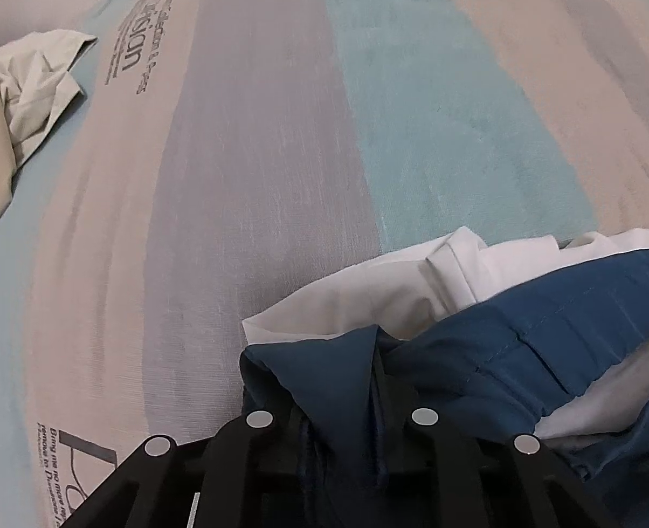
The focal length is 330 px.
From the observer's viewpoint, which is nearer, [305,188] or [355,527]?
[355,527]

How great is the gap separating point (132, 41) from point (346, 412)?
462 millimetres

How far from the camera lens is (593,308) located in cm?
11.4

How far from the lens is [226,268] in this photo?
0.190 m

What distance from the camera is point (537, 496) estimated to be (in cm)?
4.7

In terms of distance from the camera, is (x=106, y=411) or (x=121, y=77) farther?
(x=121, y=77)

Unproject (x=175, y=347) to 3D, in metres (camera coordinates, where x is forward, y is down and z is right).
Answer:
(0.177, 0.048, -0.087)

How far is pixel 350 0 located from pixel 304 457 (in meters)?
0.380

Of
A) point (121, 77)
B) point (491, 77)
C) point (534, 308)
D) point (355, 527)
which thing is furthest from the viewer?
point (121, 77)

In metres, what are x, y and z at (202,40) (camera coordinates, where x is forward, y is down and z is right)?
(0.276, -0.236, -0.130)

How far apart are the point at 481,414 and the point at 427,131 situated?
173 mm

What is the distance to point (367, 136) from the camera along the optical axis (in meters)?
0.207

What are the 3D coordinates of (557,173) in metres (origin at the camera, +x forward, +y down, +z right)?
(0.170, -0.060, 0.148)

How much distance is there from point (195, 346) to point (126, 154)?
185mm

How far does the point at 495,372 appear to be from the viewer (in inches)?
4.21

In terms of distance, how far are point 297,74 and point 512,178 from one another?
0.181m

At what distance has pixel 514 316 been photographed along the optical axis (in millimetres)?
114

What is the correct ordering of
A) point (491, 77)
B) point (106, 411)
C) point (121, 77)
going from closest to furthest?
point (106, 411)
point (491, 77)
point (121, 77)

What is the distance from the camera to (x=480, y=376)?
107 millimetres

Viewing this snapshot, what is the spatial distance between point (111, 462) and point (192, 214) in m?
0.176

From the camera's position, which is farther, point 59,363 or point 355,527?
point 59,363

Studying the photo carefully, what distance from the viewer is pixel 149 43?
29.1cm

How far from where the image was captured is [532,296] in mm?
118
